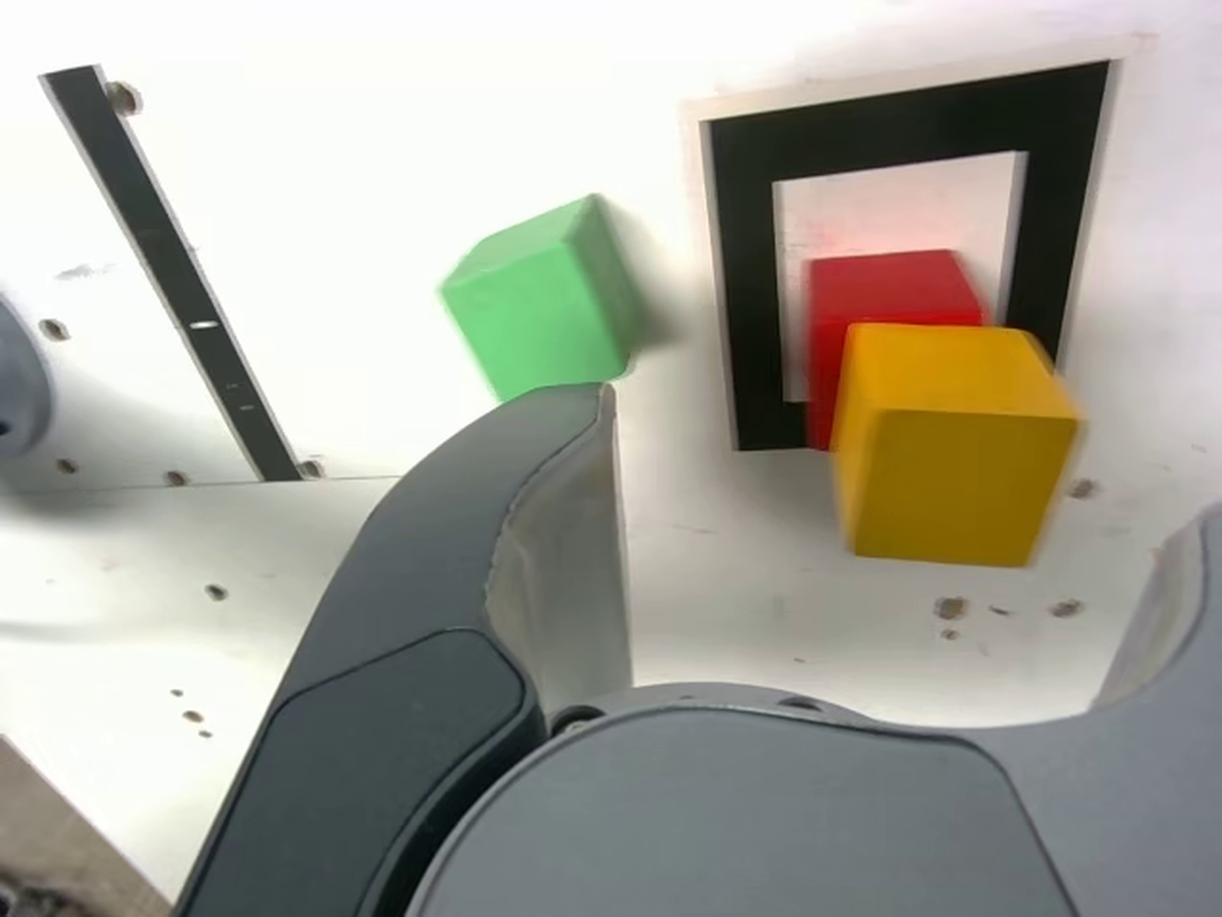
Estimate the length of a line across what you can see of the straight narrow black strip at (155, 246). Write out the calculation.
Physical size ≈ 14.9 cm
Endpoints: (68, 71), (273, 481)
Size in the image = √((273 − 68)² + (481 − 71)²) = 458 px
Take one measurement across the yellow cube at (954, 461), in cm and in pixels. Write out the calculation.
Physical size ≈ 5.4 cm
Endpoints: (949, 562), (962, 328)
Size in the image = √((962 − 949)² + (562 − 328)²) = 234 px
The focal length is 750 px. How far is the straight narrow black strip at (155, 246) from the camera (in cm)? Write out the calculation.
Distance from the camera = focal length × physical size / size in the image = 750 × 14.9 / 458 = 24.4 cm
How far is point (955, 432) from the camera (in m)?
0.150
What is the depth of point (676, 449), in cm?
26.0
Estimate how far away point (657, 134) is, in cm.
20.1
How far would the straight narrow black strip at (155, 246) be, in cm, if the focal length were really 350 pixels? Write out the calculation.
Distance from the camera = focal length × physical size / size in the image = 350 × 14.9 / 458 = 11.4 cm
